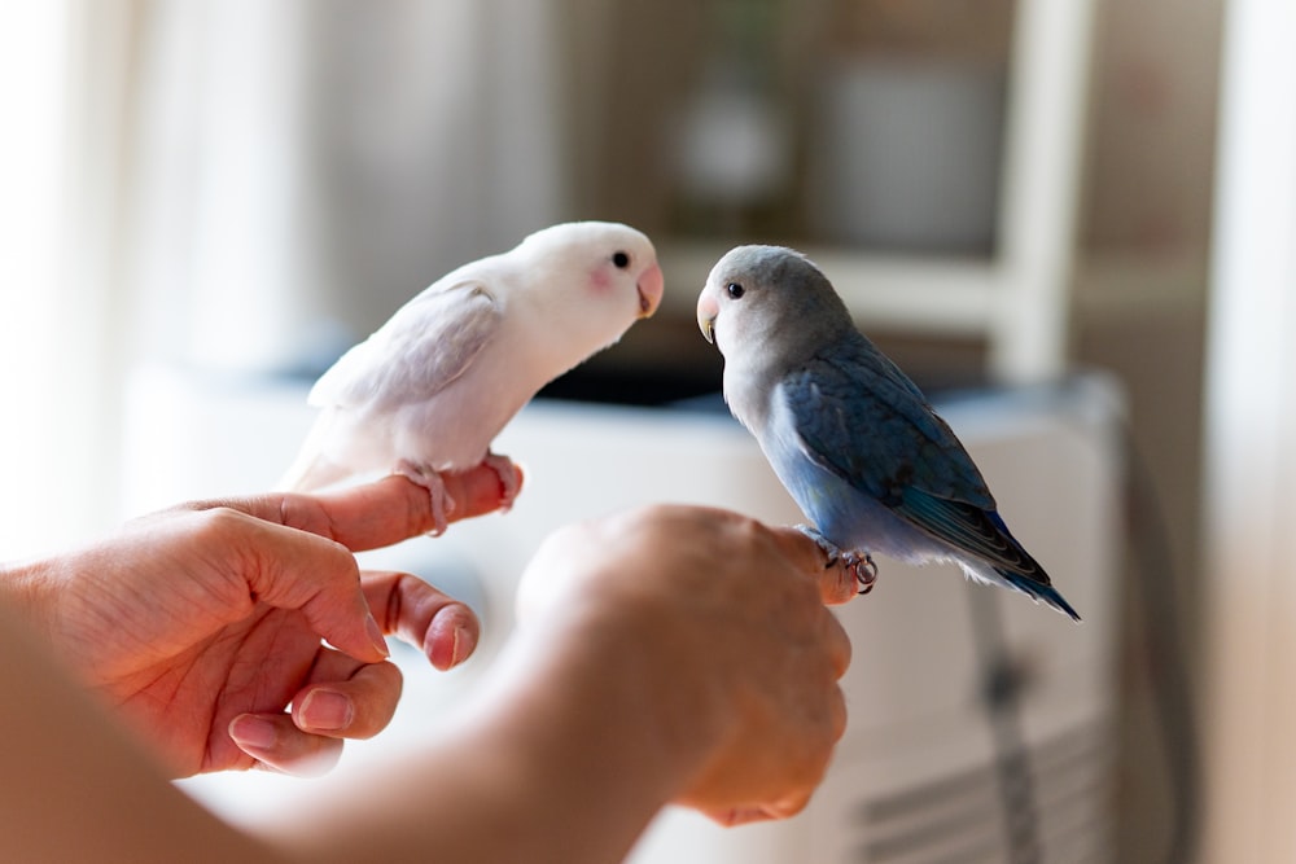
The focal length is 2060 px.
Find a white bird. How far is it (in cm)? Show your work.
Pixel: (474, 359)
Edges: (285, 486), (646, 237)
Span in the image = √((646 − 285)² + (486 − 237)²) = 439 px
Physical span ≈ 11.7 cm
Depth = focal length × physical span / span in the image = 2060 × 11.7 / 439 = 54.9 cm
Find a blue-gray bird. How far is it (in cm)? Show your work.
Pixel: (853, 428)
Edges: (713, 270), (1076, 619)
Span in the image = √((1076 − 713)² + (619 − 270)²) = 504 px
Physical span ≈ 12.7 cm
Depth = focal length × physical span / span in the image = 2060 × 12.7 / 504 = 51.9 cm
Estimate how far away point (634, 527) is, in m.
0.56
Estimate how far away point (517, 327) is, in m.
0.55
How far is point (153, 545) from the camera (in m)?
0.54
